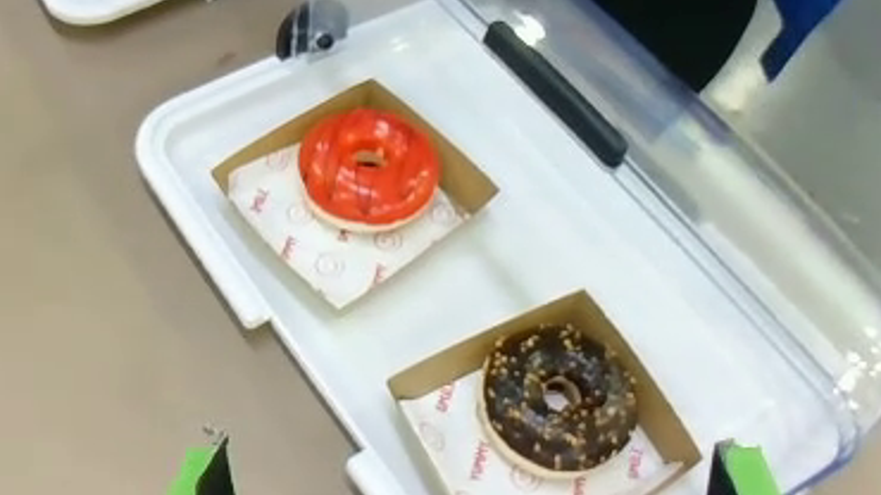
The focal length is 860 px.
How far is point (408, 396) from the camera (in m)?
0.489
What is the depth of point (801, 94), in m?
2.132
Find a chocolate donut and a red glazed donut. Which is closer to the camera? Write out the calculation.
Chocolate donut: at (560, 398), depth ≈ 48.8 cm
Red glazed donut: at (370, 167), depth ≈ 55.2 cm
Compare the depths: 48.8 < 55.2
Closer to the camera: chocolate donut
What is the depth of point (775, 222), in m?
0.396
